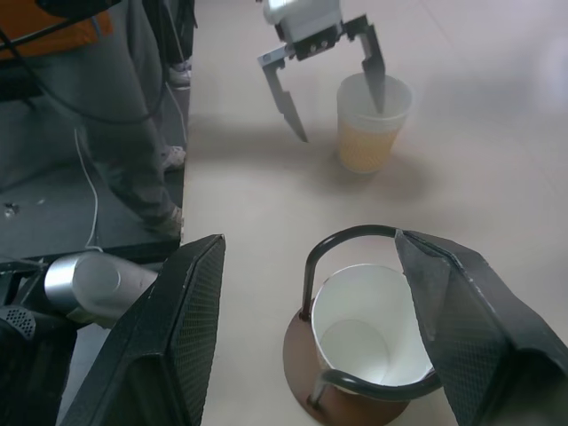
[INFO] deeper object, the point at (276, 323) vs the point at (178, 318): The point at (276, 323)
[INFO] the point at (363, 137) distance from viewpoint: 13 inches
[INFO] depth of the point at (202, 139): 17 inches
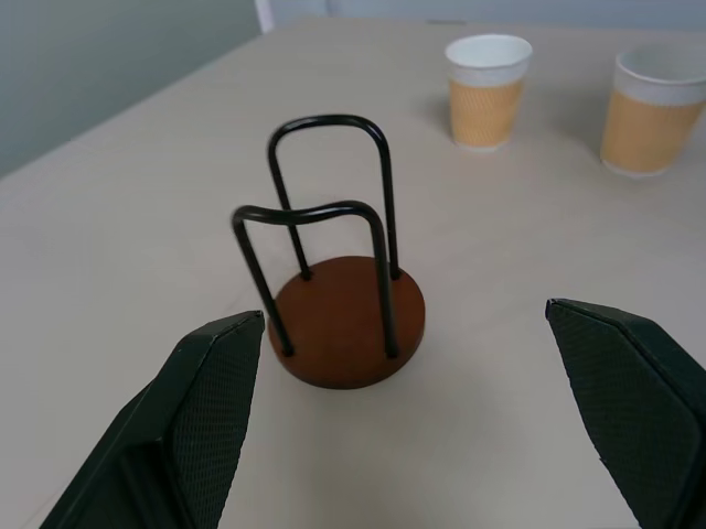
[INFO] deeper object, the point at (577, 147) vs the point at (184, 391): The point at (577, 147)
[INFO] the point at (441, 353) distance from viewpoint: 10 inches
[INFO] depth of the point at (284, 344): 10 inches
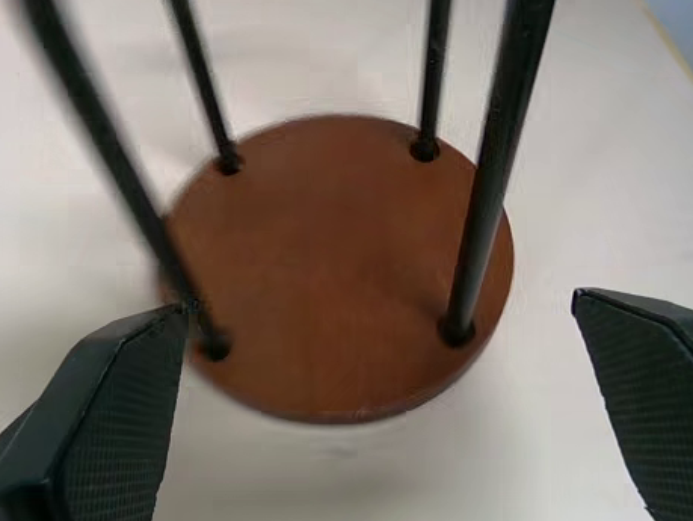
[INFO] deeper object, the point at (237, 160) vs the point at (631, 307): The point at (237, 160)
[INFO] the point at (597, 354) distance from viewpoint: 4 inches
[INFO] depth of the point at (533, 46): 3 inches
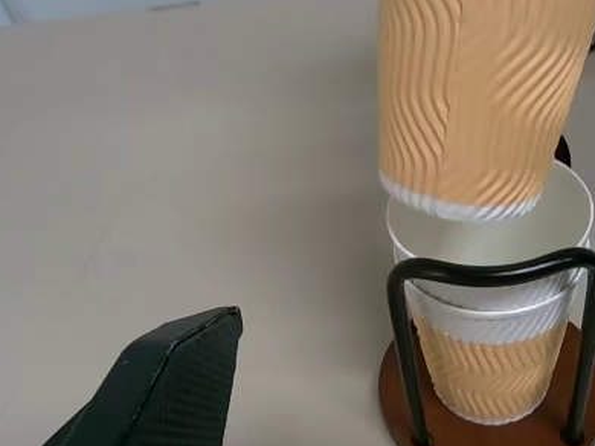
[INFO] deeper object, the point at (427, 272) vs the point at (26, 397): The point at (26, 397)
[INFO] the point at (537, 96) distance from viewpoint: 6 inches
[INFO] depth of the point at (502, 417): 10 inches
